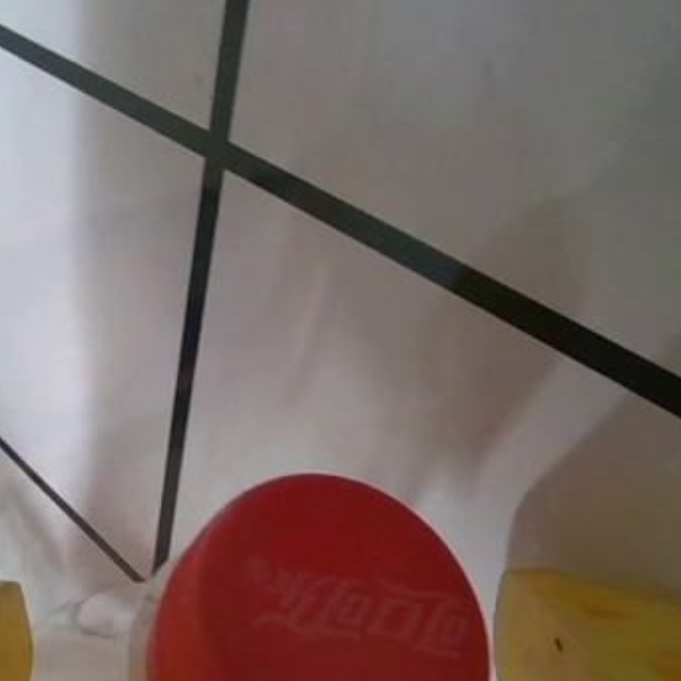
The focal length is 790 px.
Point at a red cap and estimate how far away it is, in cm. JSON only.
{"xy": [317, 646], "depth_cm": 6.7}
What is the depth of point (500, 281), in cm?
8.4
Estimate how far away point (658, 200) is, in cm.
7.0
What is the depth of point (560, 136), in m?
0.074
